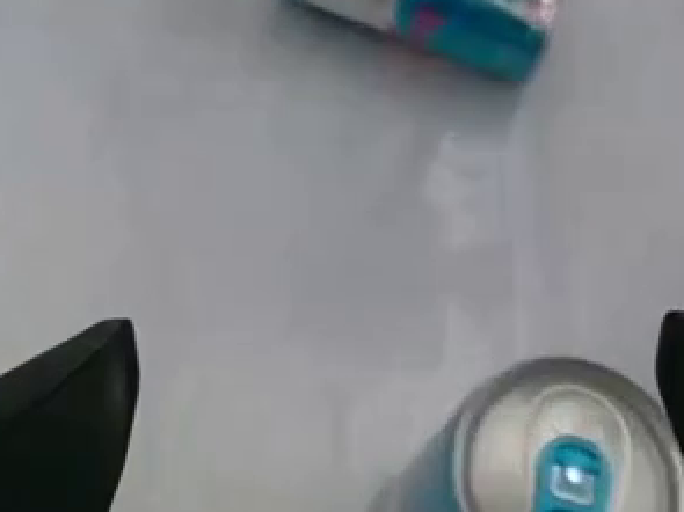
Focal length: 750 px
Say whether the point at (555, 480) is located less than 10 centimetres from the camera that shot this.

no

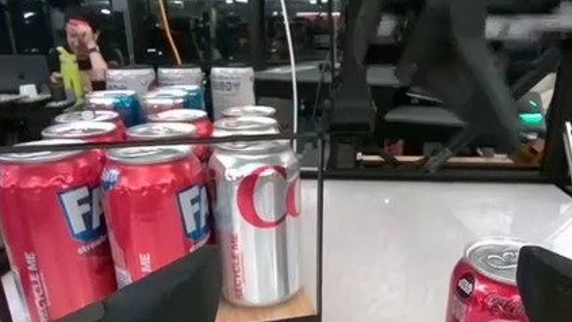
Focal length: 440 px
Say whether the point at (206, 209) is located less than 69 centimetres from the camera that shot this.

yes

